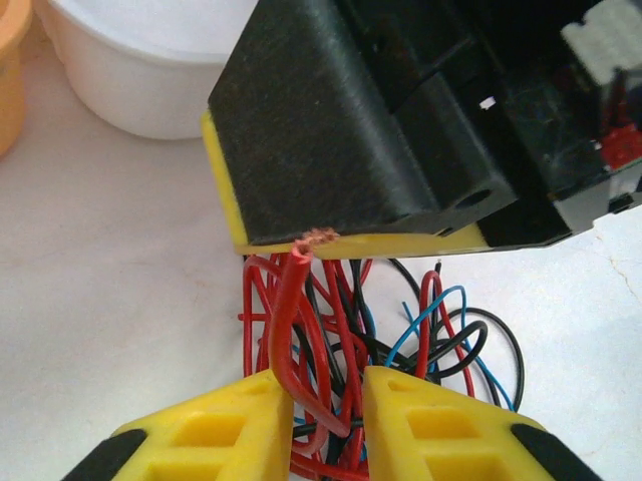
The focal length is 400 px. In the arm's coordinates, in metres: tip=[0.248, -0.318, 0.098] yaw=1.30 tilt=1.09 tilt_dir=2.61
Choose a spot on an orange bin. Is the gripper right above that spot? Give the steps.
Orange bin: at (10, 99)
Going straight down, the gripper lands at: (237, 432)
Offset right in the picture ≈ -0.108 m
Offset up in the picture ≈ 0.100 m
Picture right, in the arm's axes = (cos(yaw), sin(yaw)) = (cos(1.30), sin(1.30)) = (0.267, 0.964)
Picture up, in the arm's axes = (-sin(yaw), cos(yaw)) = (-0.964, 0.267)
Move = offset right · picture right + offset up · picture up = -0.108 · (0.267, 0.964) + 0.100 · (-0.964, 0.267) = (-0.125, -0.077) m
Goal = tip + move = (0.248, -0.318) + (-0.125, -0.077) = (0.123, -0.395) m
Distance to move = √((-0.125)² + (-0.077)²) = 0.147 m
Lined up (within 0.02 m)? 0.147 ≥ 0.02, so no
